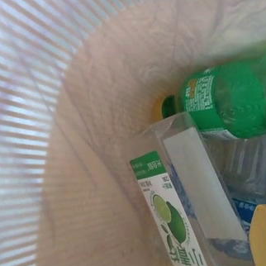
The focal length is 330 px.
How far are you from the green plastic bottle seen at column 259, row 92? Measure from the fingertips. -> 16.3 cm
